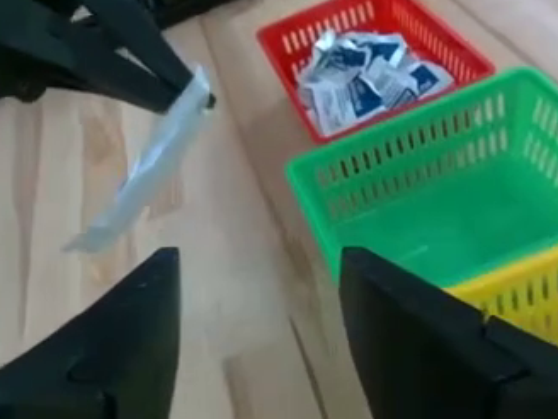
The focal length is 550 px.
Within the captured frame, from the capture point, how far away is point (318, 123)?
364 mm

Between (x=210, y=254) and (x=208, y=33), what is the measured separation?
0.293m

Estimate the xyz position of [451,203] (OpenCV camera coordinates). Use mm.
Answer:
(103, -4, 345)

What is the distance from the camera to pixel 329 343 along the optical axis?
308mm

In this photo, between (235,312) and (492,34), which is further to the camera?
(492,34)

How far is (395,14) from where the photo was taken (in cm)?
42.9

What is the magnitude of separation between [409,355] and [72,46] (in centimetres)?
12.9

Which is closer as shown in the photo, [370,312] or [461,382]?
[461,382]

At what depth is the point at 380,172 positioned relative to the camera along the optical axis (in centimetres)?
34.1

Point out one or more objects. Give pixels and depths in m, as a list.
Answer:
- green bin (478, 177): 0.351 m

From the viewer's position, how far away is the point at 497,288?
0.247m

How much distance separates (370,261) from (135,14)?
103 millimetres

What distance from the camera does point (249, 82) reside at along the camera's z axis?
1.601 feet

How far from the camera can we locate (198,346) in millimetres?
326

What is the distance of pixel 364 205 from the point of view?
1.153 ft

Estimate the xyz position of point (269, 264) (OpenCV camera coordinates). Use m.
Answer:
(-0.007, 0.034, 0.353)

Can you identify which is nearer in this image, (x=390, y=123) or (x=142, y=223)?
(x=390, y=123)

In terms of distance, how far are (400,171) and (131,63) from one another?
221 mm
